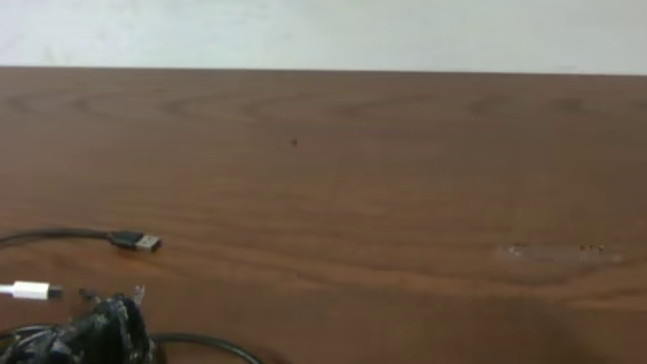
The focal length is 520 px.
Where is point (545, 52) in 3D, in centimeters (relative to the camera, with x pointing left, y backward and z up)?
(-24.6, -54.4, 14.4)

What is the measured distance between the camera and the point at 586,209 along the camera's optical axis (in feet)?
1.197

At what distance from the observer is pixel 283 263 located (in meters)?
0.362

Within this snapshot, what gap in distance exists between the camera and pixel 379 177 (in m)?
0.431

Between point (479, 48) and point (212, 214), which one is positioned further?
point (479, 48)

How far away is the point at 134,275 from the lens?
1.219 feet

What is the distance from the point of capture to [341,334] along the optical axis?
1.007 feet

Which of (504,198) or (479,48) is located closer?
(504,198)

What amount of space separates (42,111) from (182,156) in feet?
0.731

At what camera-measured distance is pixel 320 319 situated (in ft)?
1.040

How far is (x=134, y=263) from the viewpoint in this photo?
38.1cm

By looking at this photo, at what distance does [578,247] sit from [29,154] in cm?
49.2

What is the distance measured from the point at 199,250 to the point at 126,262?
50 mm

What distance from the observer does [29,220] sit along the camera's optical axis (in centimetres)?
43.8

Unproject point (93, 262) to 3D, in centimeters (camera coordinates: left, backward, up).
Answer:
(15.6, -38.8, -5.4)

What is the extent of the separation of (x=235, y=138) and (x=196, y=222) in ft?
0.410

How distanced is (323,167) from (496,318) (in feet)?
0.675

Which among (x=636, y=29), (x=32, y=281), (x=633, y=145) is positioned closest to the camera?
(x=32, y=281)

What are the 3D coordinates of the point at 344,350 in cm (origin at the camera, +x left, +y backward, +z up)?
(-1.3, -29.7, -9.3)

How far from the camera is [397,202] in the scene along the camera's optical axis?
399mm

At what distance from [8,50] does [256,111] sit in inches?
15.67

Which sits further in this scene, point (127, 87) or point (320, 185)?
point (127, 87)

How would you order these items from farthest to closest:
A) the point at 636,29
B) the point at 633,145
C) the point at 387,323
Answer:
the point at 636,29 > the point at 633,145 > the point at 387,323
